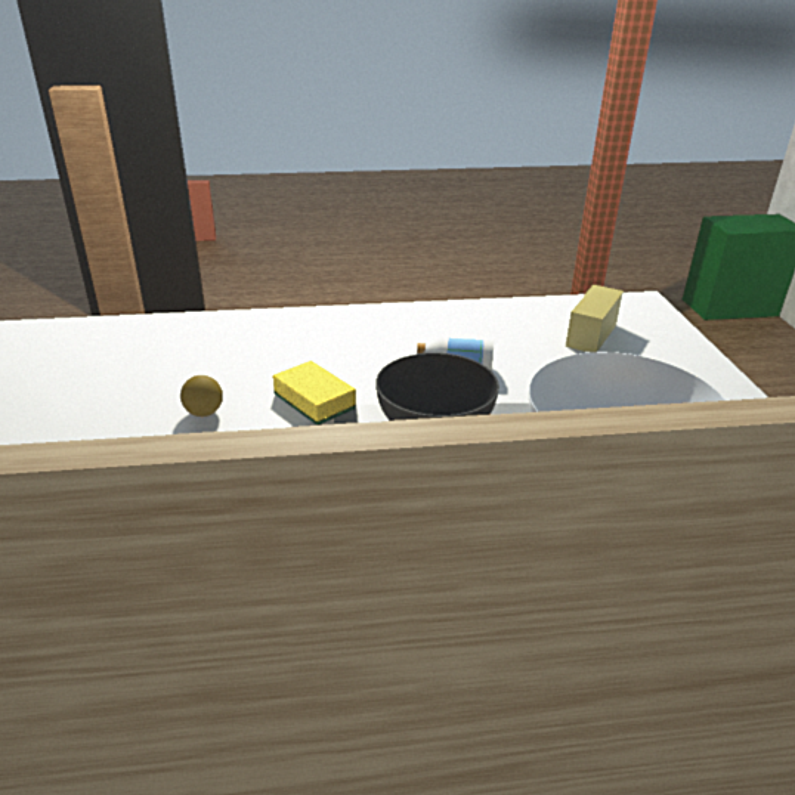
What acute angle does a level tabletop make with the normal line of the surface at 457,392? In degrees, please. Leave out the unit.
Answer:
38
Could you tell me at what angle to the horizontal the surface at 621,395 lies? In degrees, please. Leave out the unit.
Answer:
52
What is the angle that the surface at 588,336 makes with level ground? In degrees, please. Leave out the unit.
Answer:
90
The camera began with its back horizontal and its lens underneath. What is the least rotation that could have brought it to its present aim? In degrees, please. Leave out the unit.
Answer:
58
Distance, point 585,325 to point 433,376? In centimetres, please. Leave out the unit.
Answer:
29
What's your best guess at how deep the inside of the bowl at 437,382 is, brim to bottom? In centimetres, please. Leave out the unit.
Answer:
7
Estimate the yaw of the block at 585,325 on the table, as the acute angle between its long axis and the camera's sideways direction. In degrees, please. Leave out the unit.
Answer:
61
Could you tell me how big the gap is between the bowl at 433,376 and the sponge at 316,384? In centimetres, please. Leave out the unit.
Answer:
4
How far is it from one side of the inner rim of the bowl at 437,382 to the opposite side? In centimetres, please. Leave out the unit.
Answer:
15
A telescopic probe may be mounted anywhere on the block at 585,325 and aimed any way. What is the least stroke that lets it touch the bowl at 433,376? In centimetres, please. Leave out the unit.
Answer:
24
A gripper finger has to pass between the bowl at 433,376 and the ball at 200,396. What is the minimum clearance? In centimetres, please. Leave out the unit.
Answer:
21
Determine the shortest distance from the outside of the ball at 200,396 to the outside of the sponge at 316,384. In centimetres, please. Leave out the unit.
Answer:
7
